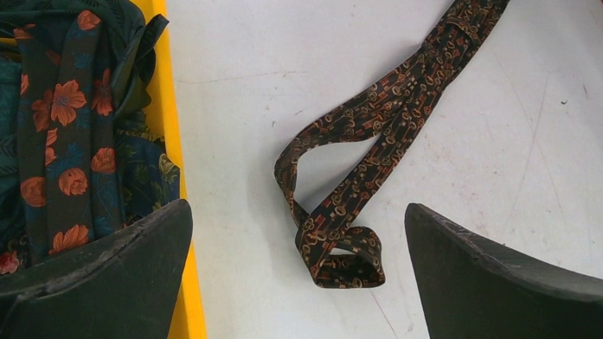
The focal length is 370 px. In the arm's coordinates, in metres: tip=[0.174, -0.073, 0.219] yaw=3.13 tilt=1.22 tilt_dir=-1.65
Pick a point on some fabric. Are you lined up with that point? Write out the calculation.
Fabric: pixel (42, 137)
Going straight down, the gripper lands at: (255, 261)
Gap right in the image ~ -0.176 m
Gap up in the image ~ 0.087 m
Image right, in the arm's axes = (cos(yaw), sin(yaw)) = (cos(3.13), sin(3.13)) = (-1.000, 0.012)
Image up, in the arm's axes = (-sin(yaw), cos(yaw)) = (-0.012, -1.000)
Move = gap right * image right + gap up * image up = -0.176 * (-1.000, 0.012) + 0.087 * (-0.012, -1.000) = (0.175, -0.089) m
Goal = tip + move = (0.174, -0.073) + (0.175, -0.089) = (0.349, -0.162) m
Length of the move = sqrt(0.175**2 + (-0.089)**2) = 0.196 m
Lined up (within 0.02 m)? 0.196 >= 0.02, so no
